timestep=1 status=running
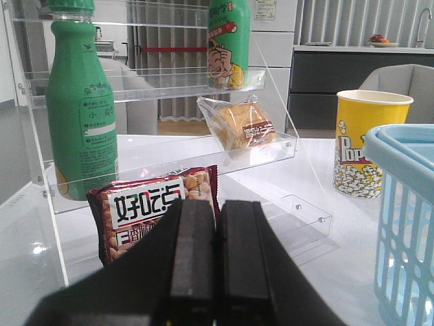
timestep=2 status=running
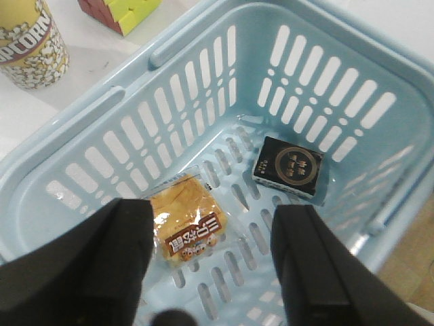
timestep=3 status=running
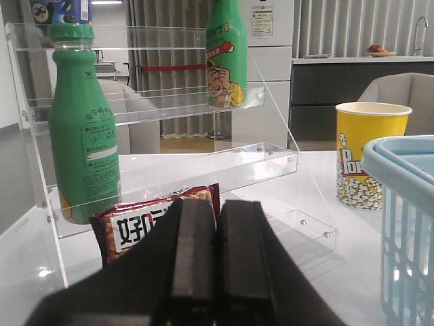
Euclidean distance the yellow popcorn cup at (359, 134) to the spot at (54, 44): 470 mm
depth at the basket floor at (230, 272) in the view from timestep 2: 365 mm
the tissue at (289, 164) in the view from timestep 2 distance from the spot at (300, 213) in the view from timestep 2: 286 mm
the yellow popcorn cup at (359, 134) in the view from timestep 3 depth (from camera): 563 mm
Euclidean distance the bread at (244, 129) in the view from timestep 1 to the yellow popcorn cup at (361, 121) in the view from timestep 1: 222 mm
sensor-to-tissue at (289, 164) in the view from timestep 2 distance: 387 mm
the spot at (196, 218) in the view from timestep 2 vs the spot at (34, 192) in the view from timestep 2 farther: The spot at (196, 218) in the view from timestep 2
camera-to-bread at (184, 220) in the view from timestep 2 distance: 333 mm
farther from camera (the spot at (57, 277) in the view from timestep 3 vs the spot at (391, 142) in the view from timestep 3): The spot at (57, 277) in the view from timestep 3
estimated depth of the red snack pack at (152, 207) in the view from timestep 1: 342 mm
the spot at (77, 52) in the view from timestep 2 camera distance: 499 mm
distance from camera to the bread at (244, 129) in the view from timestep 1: 464 mm
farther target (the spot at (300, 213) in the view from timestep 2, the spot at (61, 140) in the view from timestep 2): The spot at (61, 140) in the view from timestep 2
